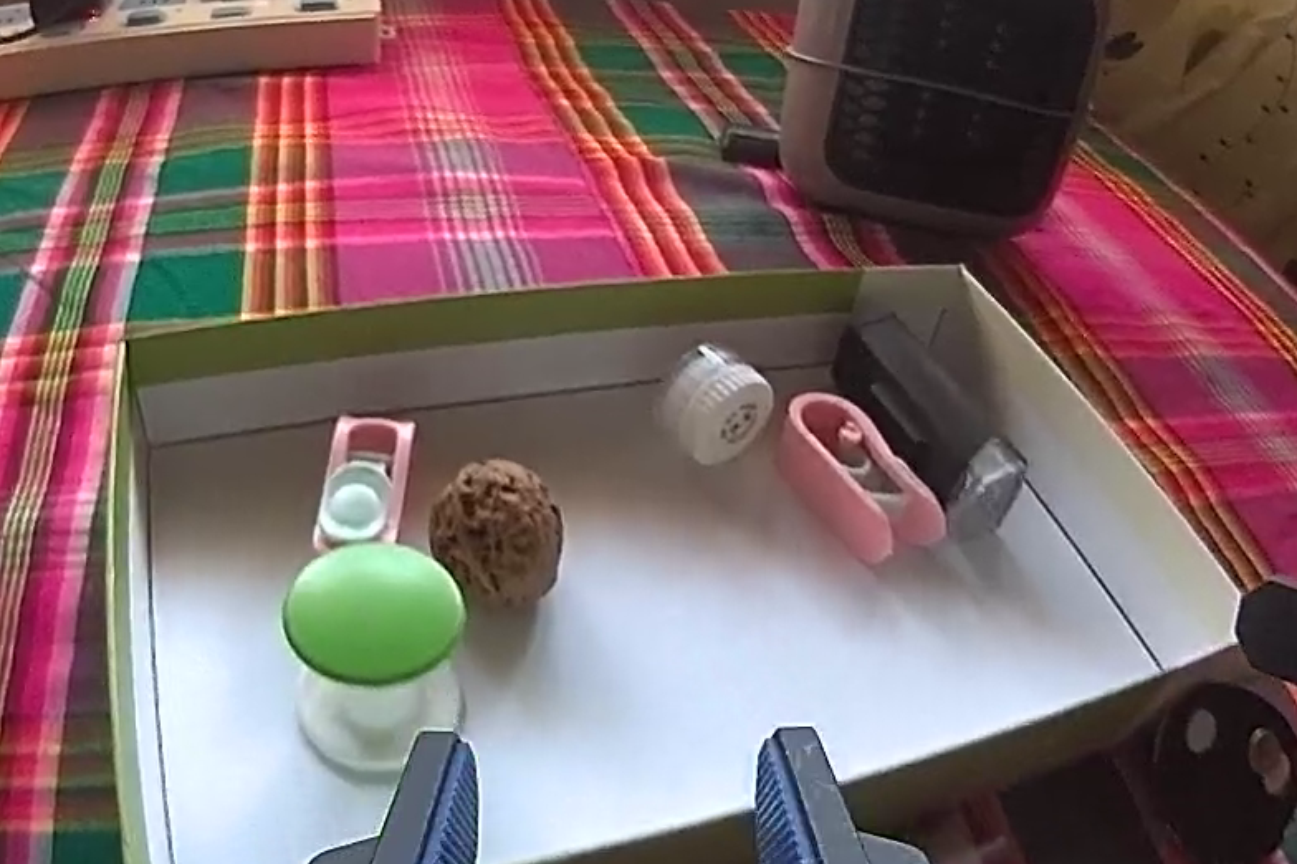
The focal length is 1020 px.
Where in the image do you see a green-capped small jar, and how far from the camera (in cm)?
374,651, 17.4 cm

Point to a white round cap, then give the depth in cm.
717,403, 24.7 cm

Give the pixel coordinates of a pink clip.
366,480

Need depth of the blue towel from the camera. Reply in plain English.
I don't see the blue towel anywhere in the frame.

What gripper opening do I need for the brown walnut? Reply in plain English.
My estimate is 2.9 cm.

